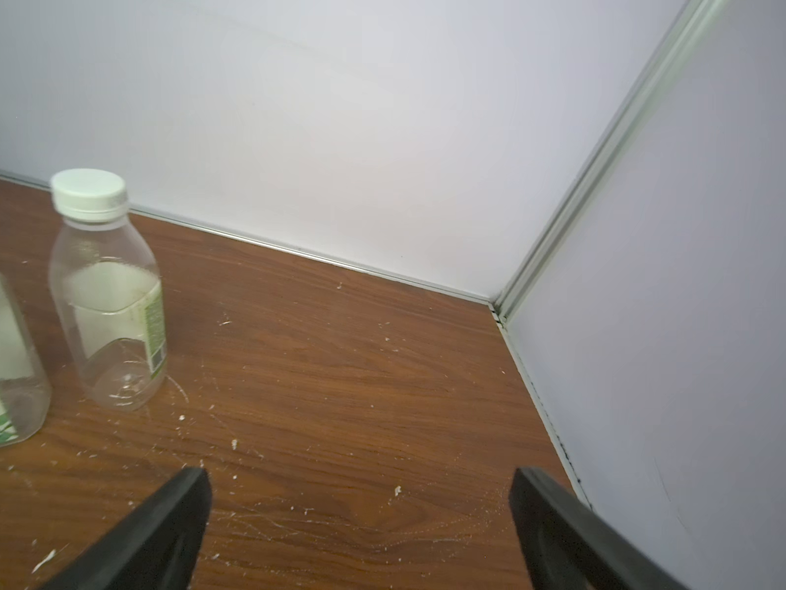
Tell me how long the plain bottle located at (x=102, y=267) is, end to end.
202 millimetres
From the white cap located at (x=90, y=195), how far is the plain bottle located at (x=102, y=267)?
48 millimetres
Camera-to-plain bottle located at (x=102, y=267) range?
238 millimetres
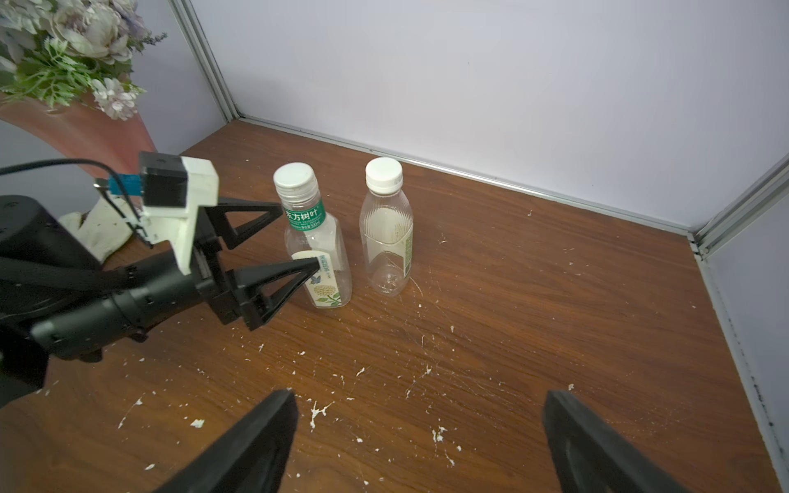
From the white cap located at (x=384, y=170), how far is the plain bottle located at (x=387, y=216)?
50 millimetres
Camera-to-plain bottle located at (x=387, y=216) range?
327 millimetres
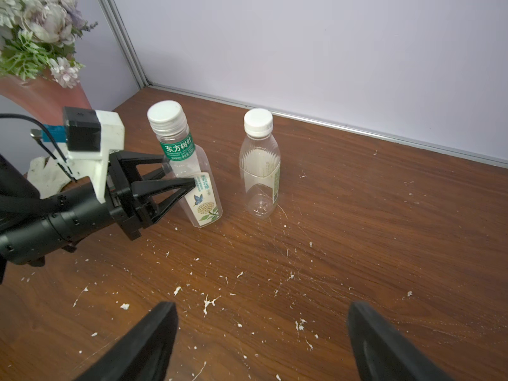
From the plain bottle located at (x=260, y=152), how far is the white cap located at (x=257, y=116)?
48 millimetres
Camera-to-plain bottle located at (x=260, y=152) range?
320 millimetres
